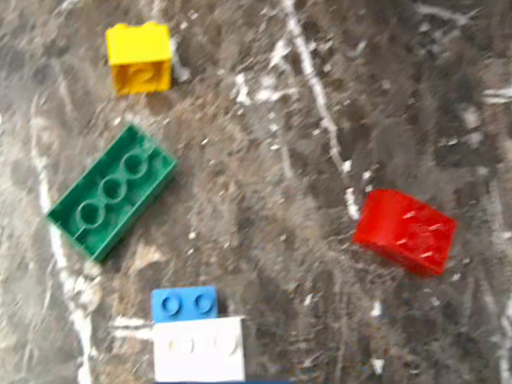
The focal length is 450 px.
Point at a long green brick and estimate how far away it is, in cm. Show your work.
Location: (100, 206)
Endpoints: (71, 240), (157, 145)
Size in pixels = √((157 - 71)² + (240 - 145)²) = 128 px
True size ≈ 6.3 cm
Distance = focal length × true size / size in pixels = 450 × 6.3 / 128 = 22.1 cm
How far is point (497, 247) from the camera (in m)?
0.28
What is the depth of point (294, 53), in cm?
28.7
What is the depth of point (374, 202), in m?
0.26
